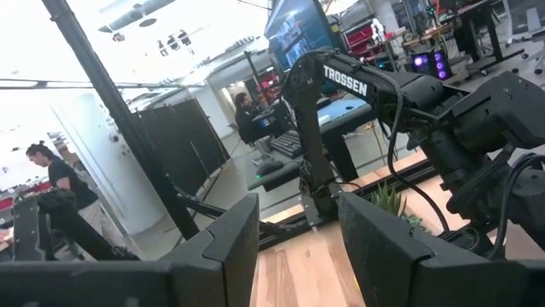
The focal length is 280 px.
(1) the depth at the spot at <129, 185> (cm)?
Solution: Close to 400 cm.
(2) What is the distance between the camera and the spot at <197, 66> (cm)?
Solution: Looks like 448 cm.
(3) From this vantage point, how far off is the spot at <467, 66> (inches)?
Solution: About 164 in.
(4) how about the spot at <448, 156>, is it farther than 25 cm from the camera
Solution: yes
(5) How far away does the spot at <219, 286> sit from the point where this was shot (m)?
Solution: Its depth is about 0.06 m.
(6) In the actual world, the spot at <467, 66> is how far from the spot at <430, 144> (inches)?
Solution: About 192 in.
